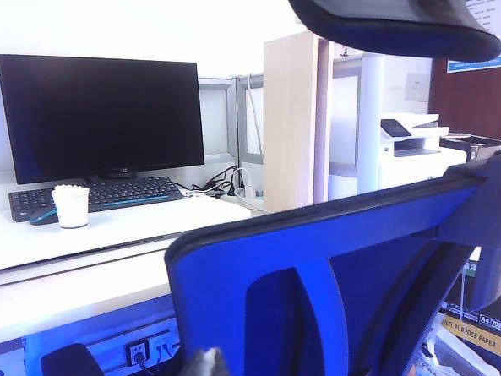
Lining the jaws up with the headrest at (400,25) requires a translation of 124 millimetres right and 56 millimetres up.
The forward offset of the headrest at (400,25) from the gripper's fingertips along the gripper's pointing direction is 259 millimetres.
